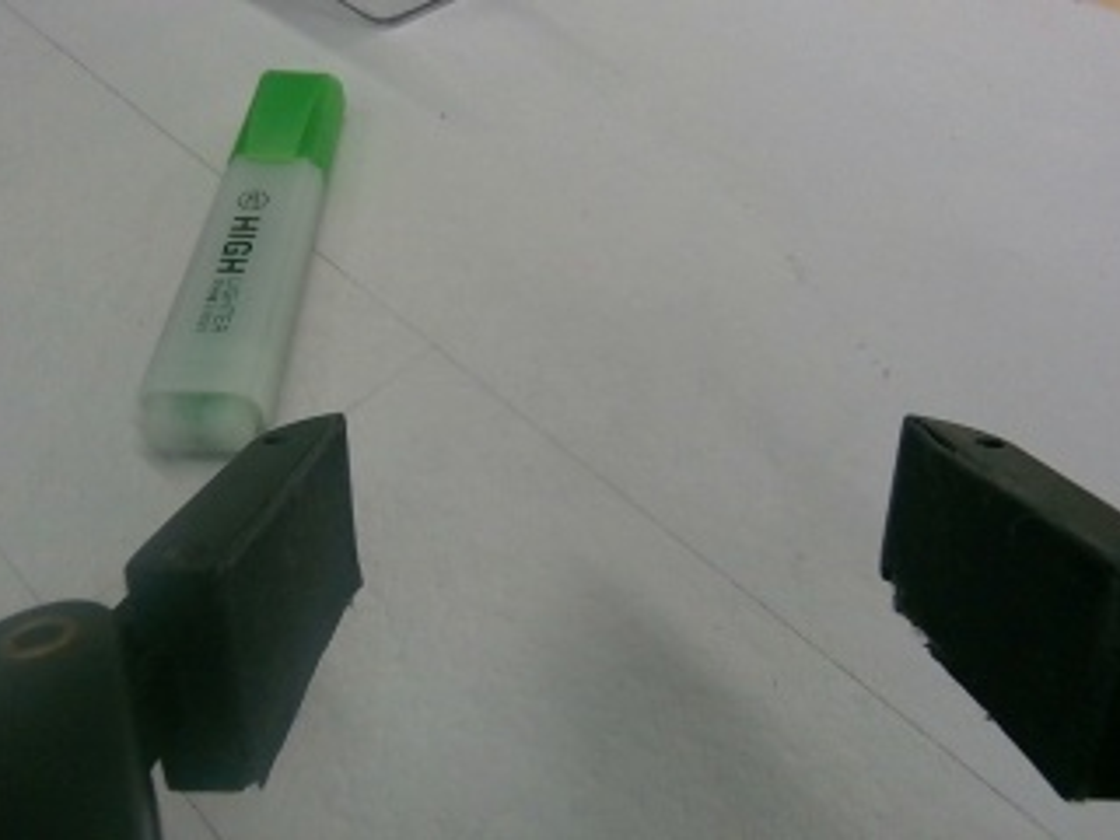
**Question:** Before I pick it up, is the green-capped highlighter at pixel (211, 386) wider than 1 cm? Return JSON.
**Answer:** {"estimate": true}

